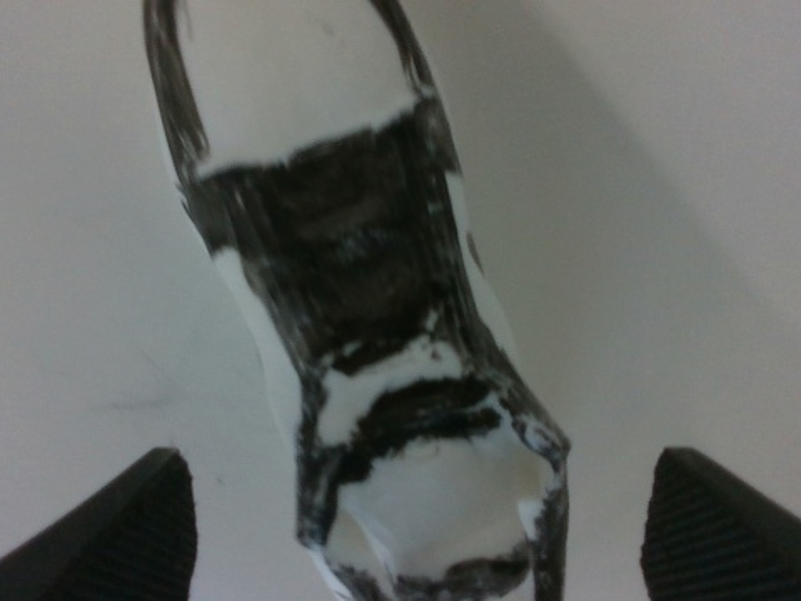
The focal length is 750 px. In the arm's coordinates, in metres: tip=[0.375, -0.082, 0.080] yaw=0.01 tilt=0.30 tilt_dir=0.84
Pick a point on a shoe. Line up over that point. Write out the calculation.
Shoe: at (384, 334)
Going straight down, the gripper lands at: (421, 508)
Gap right in the picture ≈ -0.007 m
Gap up in the picture ≈ 0.029 m
Picture right, in the arm's axes = (cos(yaw), sin(yaw)) = (cos(0.01), sin(0.01)) = (1.000, 0.010)
Picture up, in the arm's axes = (-sin(yaw), cos(yaw)) = (-0.010, 1.000)
Move = gap right * picture right + gap up * picture up = -0.007 * (1.000, 0.010) + 0.029 * (-0.010, 1.000) = (-0.007, 0.029) m
Goal = tip + move = (0.375, -0.082) + (-0.007, 0.029) = (0.368, -0.053) m
Length of the move = sqrt((-0.007)^2 + 0.029^2) = 0.030 m
Lined up already (within 0.02 m)? 0.030 >= 0.02, so no
